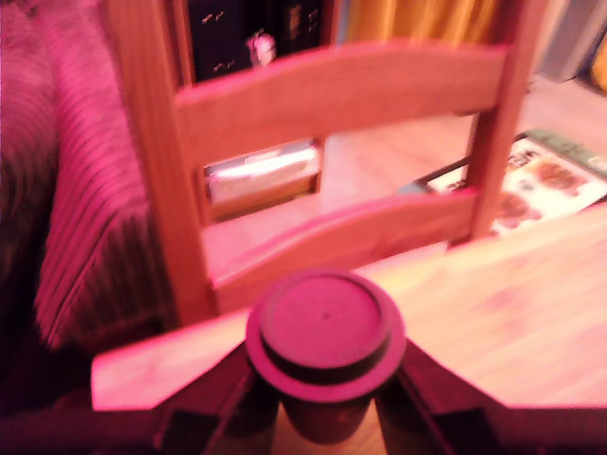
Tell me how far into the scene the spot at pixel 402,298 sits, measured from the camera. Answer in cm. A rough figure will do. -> 17 cm
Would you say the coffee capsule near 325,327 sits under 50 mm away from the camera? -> no
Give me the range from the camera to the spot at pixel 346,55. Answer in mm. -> 310 mm
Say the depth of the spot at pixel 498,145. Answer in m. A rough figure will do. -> 0.41 m
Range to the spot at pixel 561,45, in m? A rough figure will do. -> 2.17 m
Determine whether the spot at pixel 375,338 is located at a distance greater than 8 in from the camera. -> no
